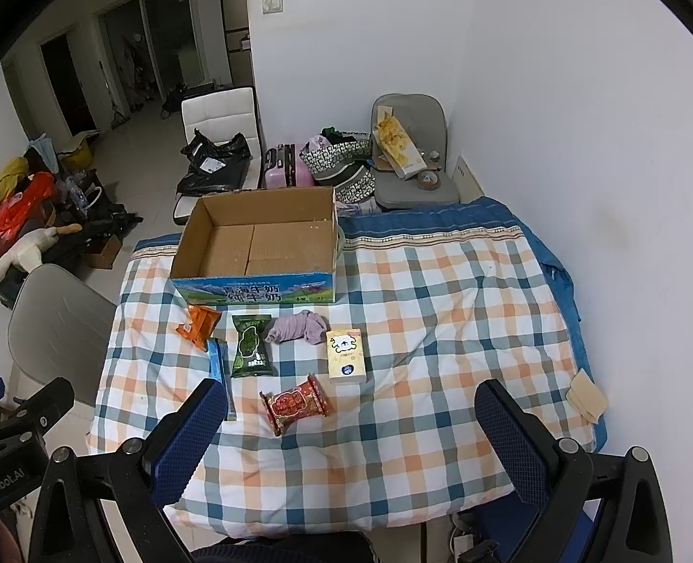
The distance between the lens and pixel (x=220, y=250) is seventy-five centimetres.
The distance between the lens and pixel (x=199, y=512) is forty-one centimetres.
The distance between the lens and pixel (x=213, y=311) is sixty-five centimetres.
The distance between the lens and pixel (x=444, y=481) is forty-eight centimetres.
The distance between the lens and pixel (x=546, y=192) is eighty-one centimetres.
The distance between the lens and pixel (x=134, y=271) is seventy centimetres.
